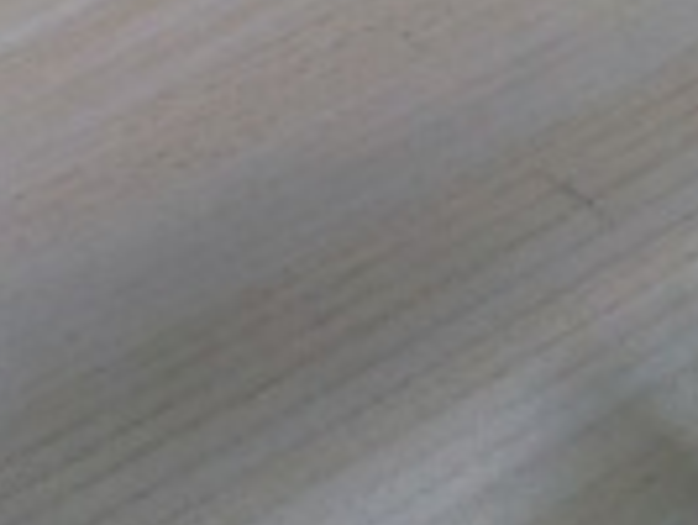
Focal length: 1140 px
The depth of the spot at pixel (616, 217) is 11.9 cm.
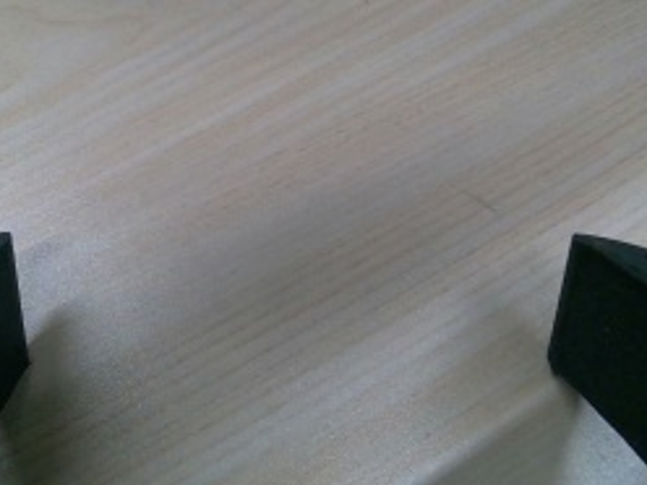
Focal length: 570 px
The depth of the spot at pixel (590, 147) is 12.7 cm.
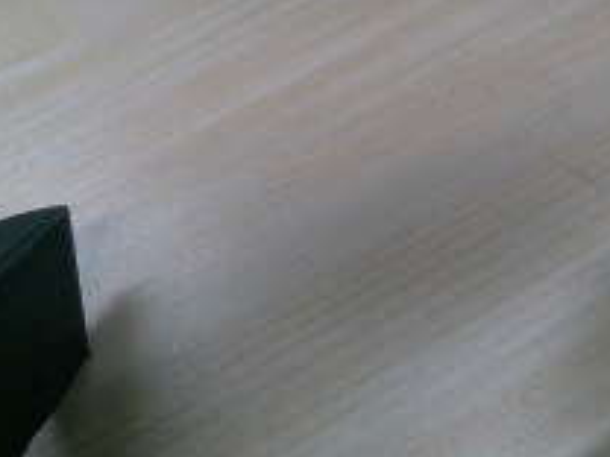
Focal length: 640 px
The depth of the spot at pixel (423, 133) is 11.4 cm.
